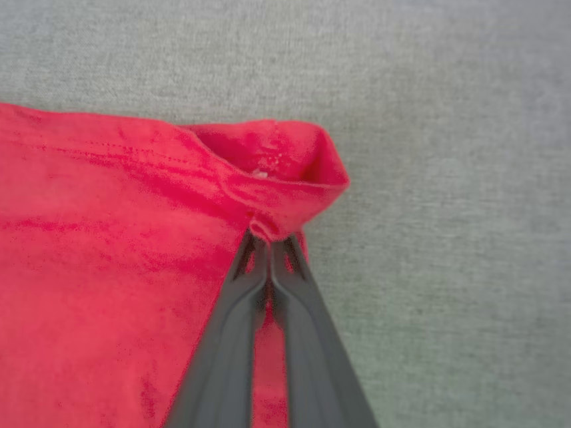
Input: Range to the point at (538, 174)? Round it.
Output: The depth is 13 centimeters.
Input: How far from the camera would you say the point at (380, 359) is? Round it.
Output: 12 centimeters.
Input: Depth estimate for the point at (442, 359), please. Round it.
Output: 12 centimeters, roughly.
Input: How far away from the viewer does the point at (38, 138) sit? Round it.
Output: It's 13 centimeters away.
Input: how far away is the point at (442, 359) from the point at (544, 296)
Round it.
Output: Straight line: 5 centimeters.
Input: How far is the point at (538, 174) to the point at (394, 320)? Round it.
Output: Around 8 centimeters, point to point.
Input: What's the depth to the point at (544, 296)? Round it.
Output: About 13 centimeters from the camera.
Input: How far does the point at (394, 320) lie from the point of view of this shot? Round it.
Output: Close to 12 centimeters.
